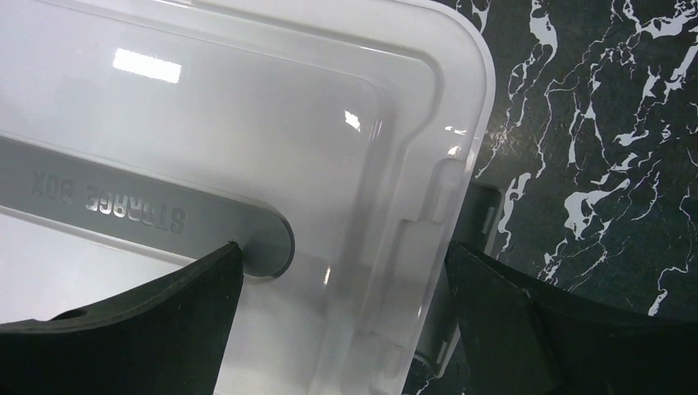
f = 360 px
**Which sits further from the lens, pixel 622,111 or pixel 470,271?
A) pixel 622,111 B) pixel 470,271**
A

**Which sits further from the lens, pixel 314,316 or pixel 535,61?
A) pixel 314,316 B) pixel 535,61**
B

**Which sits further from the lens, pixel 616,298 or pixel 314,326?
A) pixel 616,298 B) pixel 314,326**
A

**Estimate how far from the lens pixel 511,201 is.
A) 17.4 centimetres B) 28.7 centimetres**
B

